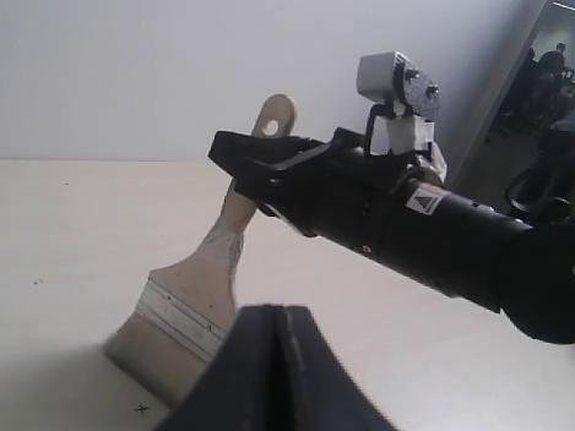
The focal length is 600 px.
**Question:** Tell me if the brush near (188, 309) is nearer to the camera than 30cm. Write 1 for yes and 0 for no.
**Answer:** 0

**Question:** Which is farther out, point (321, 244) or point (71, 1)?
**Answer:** point (321, 244)

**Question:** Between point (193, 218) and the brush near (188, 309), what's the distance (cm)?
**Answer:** about 29.7cm

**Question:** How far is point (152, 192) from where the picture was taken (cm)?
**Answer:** about 73.6cm

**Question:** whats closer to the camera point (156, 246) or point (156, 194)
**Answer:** point (156, 246)

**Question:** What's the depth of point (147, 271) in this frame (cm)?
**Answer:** about 57.4cm

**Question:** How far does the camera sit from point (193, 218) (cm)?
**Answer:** about 71.2cm

